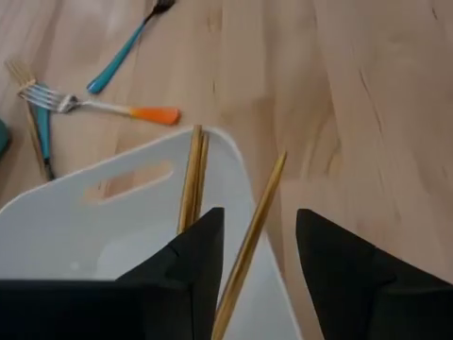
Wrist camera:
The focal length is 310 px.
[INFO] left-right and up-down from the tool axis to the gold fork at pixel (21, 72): Left 263 mm, then up 45 mm
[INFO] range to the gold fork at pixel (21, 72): 352 mm
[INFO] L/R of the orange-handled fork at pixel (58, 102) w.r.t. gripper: Left
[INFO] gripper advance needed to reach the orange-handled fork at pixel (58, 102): 223 mm
